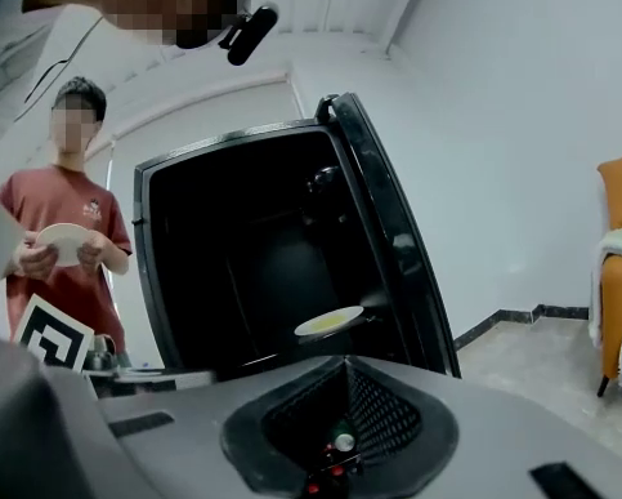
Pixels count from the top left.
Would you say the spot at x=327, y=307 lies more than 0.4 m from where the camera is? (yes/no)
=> Yes.
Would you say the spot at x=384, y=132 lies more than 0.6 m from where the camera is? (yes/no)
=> Yes.
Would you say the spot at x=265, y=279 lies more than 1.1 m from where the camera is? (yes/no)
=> No.
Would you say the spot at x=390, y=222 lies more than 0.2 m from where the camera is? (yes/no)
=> Yes.
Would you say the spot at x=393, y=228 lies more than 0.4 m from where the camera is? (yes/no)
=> No.
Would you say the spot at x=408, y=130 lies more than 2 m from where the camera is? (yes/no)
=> No.
